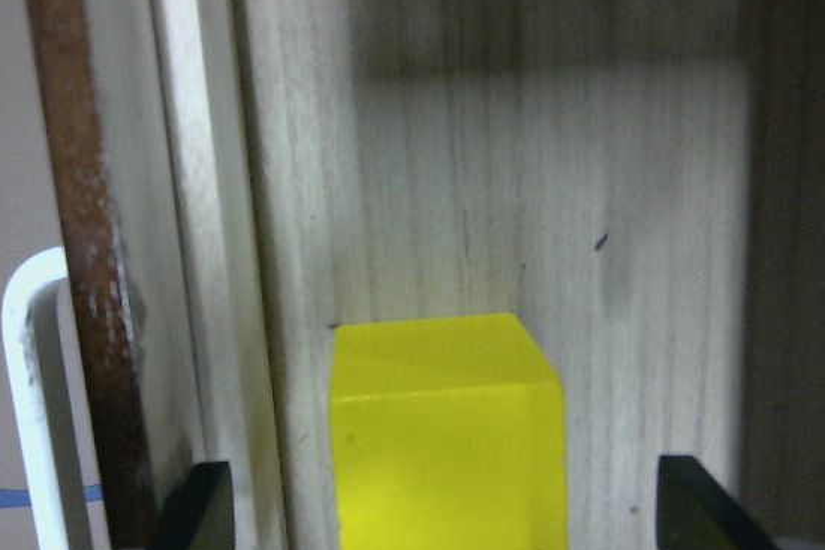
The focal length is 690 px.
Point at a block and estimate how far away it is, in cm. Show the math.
Location: (446, 408)
Endpoints: (332, 455), (563, 446)
Apparent size = √((563 - 332)² + (455 - 446)²) = 231 px
Actual size ≈ 4.9 cm
Distance = focal length · actual size / apparent size = 690 · 4.9 / 231 = 14.6 cm
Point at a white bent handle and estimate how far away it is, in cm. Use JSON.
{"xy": [30, 322], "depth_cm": 15.6}
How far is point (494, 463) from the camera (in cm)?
14.8
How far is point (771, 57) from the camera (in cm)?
17.9
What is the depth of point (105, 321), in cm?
11.6
